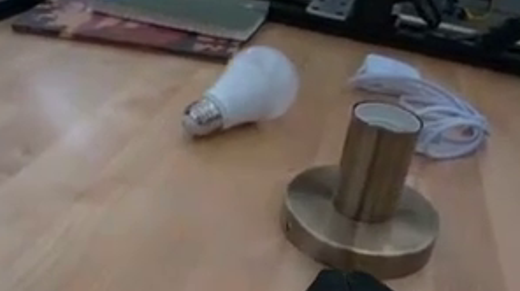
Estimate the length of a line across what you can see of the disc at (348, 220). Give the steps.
Actual size: about 9.2 cm
Endpoints: (284, 203), (433, 244)
Size in pixels = sqrt((433 - 284)^2 + (244 - 203)^2) = 155 px
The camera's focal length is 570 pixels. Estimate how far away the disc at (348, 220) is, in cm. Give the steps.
Depth = focal length * actual size / size in pixels = 570 * 9.2 / 155 = 33.8 cm
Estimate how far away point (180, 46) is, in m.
0.567
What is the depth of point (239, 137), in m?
0.444
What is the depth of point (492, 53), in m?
0.696
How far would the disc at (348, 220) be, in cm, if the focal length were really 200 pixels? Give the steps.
Depth = focal length * actual size / size in pixels = 200 * 9.2 / 155 = 11.9 cm
